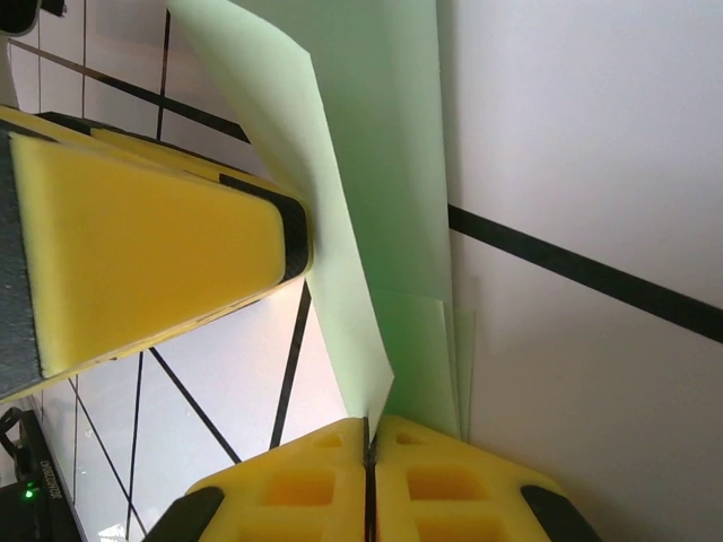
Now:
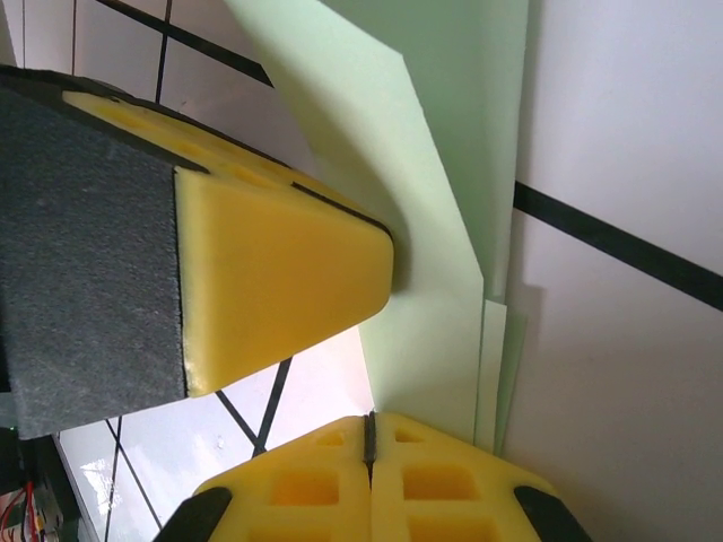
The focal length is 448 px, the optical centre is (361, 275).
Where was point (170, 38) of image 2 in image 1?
[166, 110]
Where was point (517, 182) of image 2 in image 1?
[456, 208]
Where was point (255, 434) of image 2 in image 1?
hidden
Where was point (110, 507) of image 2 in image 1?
out of view
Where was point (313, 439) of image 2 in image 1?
on the gripper
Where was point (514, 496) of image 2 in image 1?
on the gripper
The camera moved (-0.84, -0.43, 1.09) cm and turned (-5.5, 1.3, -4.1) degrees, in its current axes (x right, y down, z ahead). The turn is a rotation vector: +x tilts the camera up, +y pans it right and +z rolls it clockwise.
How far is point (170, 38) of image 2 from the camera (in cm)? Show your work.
Same point in image 1: (166, 110)
Lens distortion: small
With the camera's turn undone = (166, 110) rotated by (5.5, -1.3, 4.1) degrees = (160, 42)
Disparity in x = 160 - 170 = -10 px
Pixels from centre = 160 - 361 = -201 px
Depth = (focal length × move right - pixels from centre × move ahead) / disparity = (448 × (-0.84) - (-201) × 1.09) / (-10) = (-376.32 - (-219.09)) / (-10) = -157.23 / (-10) = 15.7 cm
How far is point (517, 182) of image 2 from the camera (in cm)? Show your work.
Same point in image 1: (456, 208)
Lens distortion: small
With the camera's turn undone = (456, 208) rotated by (5.5, -1.3, 4.1) degrees = (453, 170)
Disparity in x = 453 - 517 = -64 px
Pixels from centre = 453 - 361 = 92 px
Depth = (focal length × move right - pixels from centre × move ahead) / disparity = (448 × (-0.84) - 92 × 1.09) / (-64) = (-376.32 - 100.28) / (-64) = -476.6 / (-64) = 7.4 cm
